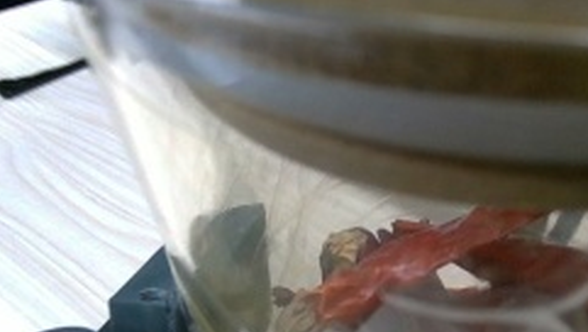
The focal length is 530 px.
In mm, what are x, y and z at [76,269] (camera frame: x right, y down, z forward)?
(-119, 59, 316)

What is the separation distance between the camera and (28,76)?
1.639ft

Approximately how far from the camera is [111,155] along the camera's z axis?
405 mm

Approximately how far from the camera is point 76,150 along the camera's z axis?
1.360 feet

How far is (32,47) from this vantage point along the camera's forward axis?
56.5 centimetres

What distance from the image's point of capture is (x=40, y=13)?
2.097 feet

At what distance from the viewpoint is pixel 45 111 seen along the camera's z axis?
464 mm

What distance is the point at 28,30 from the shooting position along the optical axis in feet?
1.979

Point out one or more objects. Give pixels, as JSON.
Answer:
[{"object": "jar", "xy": [474, 277]}]

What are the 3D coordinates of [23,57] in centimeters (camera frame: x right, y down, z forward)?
(-24.9, -10.0, 54.9)

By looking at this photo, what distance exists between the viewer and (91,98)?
1.552 ft
